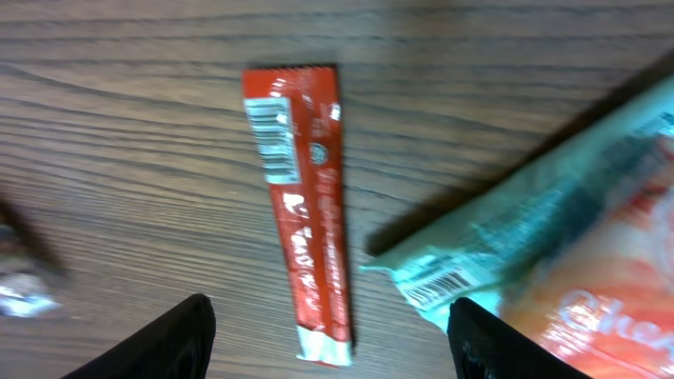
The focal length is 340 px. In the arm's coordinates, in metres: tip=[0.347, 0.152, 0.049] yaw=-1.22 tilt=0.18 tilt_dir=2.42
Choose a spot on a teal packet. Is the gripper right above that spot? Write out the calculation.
Teal packet: pixel (474, 253)
Going straight down, the gripper lands at: (355, 207)
Offset right in the picture ≈ 0.044 m
Offset up in the picture ≈ 0.000 m
Picture right, in the arm's axes = (cos(yaw), sin(yaw)) = (cos(-1.22), sin(-1.22)) = (0.344, -0.939)
Picture up, in the arm's axes = (-sin(yaw), cos(yaw)) = (0.939, 0.344)
Move = offset right × picture right + offset up × picture up = 0.044 × (0.344, -0.939) + 0.000 × (0.939, 0.344) = (0.015, -0.041) m
New position = tip + move = (0.347, 0.152) + (0.015, -0.041) = (0.362, 0.111) m
Length of the move = √(0.015² + (-0.041)²) = 0.044 m
Lined up (within 0.02 m)? 0.044 ≥ 0.02, so no
